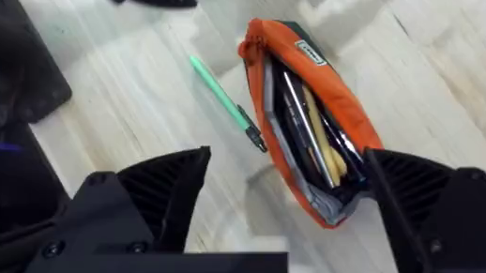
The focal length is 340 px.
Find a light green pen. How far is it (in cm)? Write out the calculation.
Location: (238, 114)
Edge pixels: (192, 55), (266, 150)
Apparent size = √((266 - 192)² + (150 - 55)²) = 120 px
Physical size ≈ 14.7 cm
Depth = focal length × physical size / apparent size = 340 × 14.7 / 120 = 41.6 cm
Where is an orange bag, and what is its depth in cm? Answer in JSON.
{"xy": [276, 39], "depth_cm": 34.6}
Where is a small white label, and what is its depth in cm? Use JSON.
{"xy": [305, 48], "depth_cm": 34.7}
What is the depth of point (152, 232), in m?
0.12
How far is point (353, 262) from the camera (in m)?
0.39
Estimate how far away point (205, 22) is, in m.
0.42
